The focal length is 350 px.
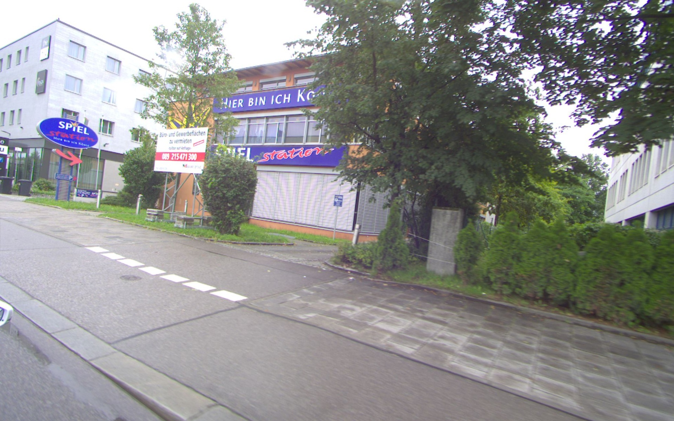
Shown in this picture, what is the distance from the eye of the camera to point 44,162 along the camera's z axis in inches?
1260

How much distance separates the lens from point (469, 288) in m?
6.24

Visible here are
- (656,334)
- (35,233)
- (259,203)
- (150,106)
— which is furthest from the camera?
(259,203)

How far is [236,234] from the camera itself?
1125 cm

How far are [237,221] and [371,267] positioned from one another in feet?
16.9

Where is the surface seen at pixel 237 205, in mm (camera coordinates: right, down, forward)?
(-3214, -439, 11015)

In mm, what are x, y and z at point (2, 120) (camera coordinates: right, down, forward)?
(-38000, -10855, 39136)

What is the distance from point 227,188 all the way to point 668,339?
1027 centimetres

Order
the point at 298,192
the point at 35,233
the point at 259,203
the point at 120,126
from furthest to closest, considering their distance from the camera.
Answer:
the point at 120,126
the point at 259,203
the point at 298,192
the point at 35,233

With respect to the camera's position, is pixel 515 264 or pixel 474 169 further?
pixel 474 169

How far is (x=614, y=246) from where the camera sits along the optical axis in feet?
16.7

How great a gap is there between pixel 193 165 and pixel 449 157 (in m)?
8.55

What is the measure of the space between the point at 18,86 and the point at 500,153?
48.5 metres

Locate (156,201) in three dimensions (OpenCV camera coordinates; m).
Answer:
(-12.20, -1.22, 23.26)

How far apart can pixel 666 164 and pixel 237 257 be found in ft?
62.0

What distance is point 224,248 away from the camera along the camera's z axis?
914 cm

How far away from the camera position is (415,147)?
789cm

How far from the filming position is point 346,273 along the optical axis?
736 centimetres

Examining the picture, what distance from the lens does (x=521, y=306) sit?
219 inches

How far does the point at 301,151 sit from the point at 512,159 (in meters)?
11.6

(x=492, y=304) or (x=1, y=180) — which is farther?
(x=1, y=180)

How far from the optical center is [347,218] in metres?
17.3

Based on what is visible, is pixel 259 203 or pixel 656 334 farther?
pixel 259 203
